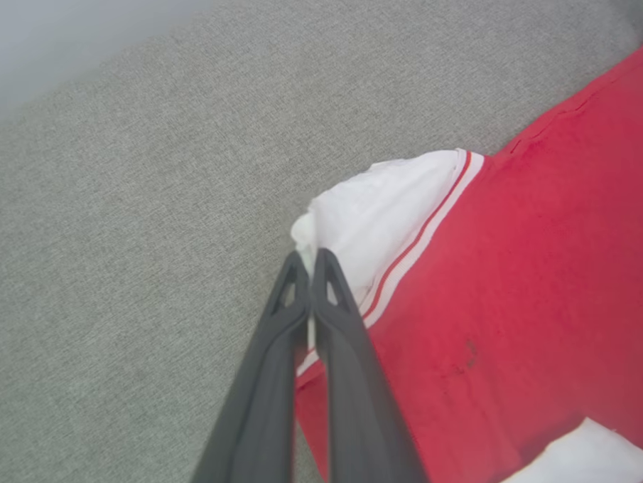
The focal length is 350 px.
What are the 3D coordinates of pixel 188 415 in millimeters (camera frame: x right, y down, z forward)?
(-71, 92, 186)

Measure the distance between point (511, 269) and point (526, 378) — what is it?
2.46 inches

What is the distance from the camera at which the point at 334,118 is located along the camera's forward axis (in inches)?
9.44

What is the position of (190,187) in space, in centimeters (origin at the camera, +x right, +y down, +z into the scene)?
(-8.4, -3.5, 22.5)

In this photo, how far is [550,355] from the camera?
0.200 meters

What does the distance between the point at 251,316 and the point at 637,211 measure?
0.261 meters

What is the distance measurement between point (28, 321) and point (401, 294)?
21.8cm

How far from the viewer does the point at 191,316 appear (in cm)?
20.1

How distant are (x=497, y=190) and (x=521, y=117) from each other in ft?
0.222

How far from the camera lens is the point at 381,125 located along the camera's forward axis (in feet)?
0.783

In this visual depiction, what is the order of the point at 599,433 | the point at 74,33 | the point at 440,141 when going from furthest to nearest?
the point at 74,33 > the point at 440,141 > the point at 599,433

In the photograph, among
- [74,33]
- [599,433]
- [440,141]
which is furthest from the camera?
[74,33]

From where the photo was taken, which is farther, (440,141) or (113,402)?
(440,141)

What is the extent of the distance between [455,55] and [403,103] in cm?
6.3

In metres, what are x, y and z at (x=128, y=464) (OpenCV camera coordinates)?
(-0.100, 0.116, 0.180)

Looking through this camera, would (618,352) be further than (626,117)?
No

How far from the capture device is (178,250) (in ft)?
0.698

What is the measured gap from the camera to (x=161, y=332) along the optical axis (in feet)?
0.651

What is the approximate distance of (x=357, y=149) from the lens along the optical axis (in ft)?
0.763

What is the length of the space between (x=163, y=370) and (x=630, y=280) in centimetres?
28.8

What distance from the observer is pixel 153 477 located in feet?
0.584

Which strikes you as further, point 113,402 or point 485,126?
point 485,126

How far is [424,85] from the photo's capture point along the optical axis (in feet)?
0.819
